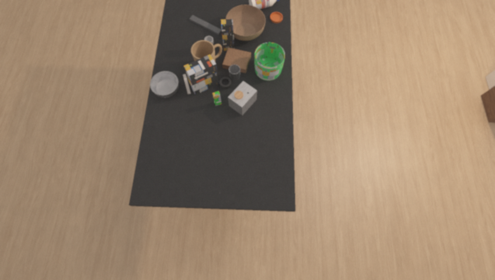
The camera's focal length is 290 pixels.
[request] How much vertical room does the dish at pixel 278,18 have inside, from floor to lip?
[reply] 0.3 inches.
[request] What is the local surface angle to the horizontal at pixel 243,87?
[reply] 1 deg.
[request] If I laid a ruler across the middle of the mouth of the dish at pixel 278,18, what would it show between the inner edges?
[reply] 2.0 inches.
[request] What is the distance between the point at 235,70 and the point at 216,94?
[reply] 7.0 inches.
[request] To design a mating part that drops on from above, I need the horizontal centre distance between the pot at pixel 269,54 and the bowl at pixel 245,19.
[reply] 8.9 inches.
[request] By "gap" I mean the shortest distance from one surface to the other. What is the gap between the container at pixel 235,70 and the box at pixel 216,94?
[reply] 4.2 inches.
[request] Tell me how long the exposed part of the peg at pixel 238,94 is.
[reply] 0.3 inches.
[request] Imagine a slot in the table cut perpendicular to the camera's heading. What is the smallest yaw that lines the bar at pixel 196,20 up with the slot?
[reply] 32 deg.
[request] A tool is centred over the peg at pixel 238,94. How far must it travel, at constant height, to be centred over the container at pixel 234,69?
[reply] 5.3 inches.
